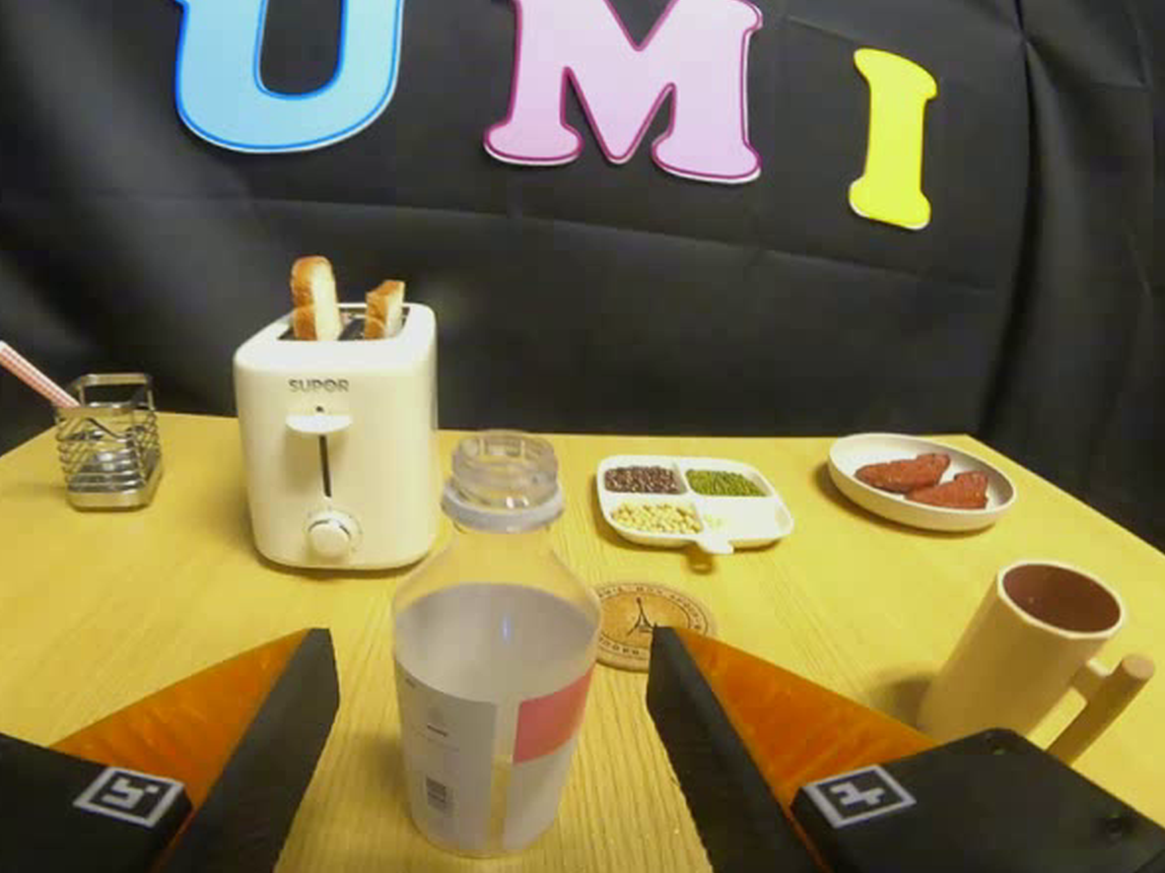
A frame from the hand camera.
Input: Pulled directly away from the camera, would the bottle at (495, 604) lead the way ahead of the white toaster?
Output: No
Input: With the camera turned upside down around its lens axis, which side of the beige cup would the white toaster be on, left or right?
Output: Right
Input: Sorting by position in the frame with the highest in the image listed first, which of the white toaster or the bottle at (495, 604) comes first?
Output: The white toaster
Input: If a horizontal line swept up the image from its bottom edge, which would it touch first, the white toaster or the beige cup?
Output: The beige cup
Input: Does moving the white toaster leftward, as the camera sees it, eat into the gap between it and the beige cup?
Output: No
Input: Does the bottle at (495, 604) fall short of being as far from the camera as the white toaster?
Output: Yes
